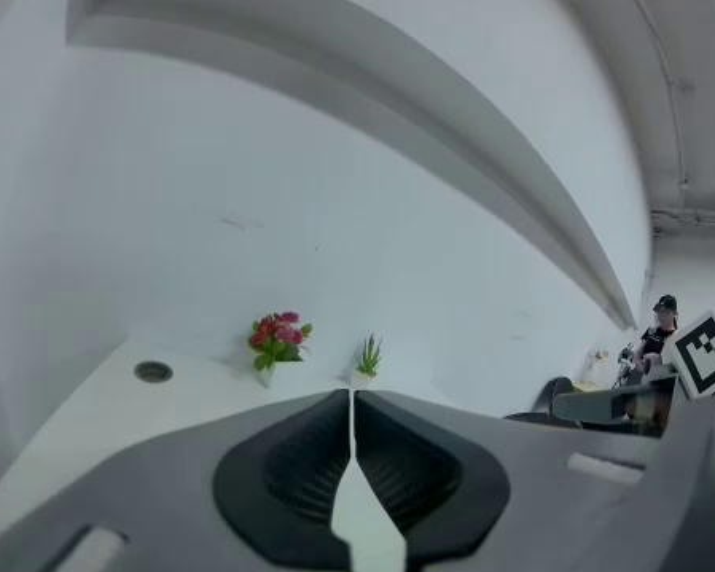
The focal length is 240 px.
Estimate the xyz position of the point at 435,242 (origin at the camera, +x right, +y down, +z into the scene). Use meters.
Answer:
(0.213, -0.117, 0.633)

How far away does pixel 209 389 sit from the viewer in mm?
369

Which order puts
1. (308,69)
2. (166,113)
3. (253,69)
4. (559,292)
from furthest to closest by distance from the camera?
(559,292) > (308,69) > (253,69) > (166,113)

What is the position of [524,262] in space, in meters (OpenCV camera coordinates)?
(0.655, -0.089, 0.830)

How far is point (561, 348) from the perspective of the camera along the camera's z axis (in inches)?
45.04

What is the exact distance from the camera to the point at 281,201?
1.513ft

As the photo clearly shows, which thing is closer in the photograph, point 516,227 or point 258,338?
point 258,338

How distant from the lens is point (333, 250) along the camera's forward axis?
523 mm

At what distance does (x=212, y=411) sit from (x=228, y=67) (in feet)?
2.18

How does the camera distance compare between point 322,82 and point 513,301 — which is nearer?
point 322,82

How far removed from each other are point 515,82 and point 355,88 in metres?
0.43

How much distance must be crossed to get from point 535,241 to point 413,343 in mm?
699

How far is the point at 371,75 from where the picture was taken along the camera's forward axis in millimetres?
474

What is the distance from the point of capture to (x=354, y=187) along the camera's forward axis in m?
0.52

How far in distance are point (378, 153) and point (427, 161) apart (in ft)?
0.50

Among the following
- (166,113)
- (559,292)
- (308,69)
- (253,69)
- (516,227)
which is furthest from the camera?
(559,292)

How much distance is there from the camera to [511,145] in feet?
1.82

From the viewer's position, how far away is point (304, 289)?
51.0cm

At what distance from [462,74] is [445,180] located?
28.1 centimetres

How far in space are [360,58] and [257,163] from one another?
0.35 metres

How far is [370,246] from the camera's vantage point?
1.825 feet

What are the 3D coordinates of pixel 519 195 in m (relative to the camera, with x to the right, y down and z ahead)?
(0.609, -0.335, 0.766)

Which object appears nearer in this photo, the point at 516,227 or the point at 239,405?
the point at 239,405
